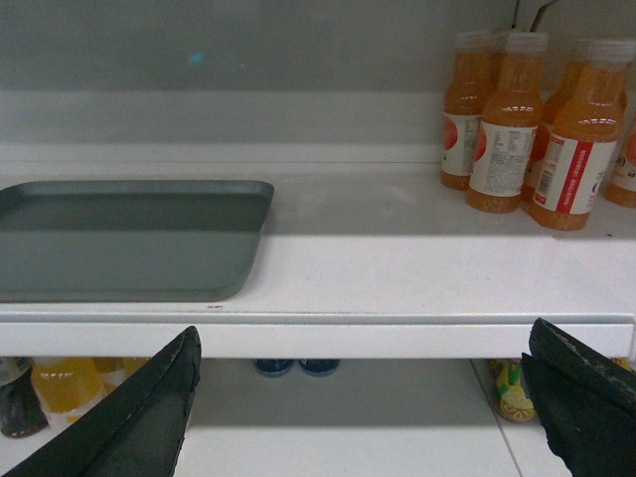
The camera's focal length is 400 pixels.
[request] What distance is the spot at pixel (230,302) from the camera at (inches)?
[reply] Approximately 13.3 inches
[request] the depth at the spot at pixel (225,446) (inches)?
[reply] Approximately 21.4 inches
[request] Which one is closer to the lens, the spot at pixel (421,186) or the spot at pixel (542,323), in this image?
[reply] The spot at pixel (542,323)
